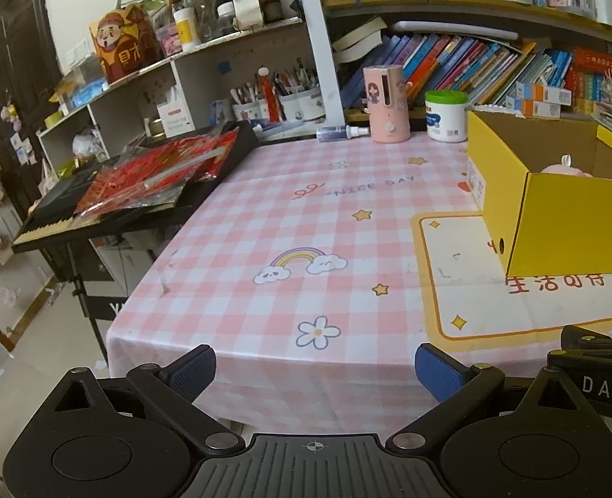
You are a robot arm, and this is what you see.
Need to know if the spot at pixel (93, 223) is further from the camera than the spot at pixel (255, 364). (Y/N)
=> Y
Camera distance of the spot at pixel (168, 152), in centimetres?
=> The depth is 72.5 centimetres.
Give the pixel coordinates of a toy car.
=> The camera can't see the toy car from here.
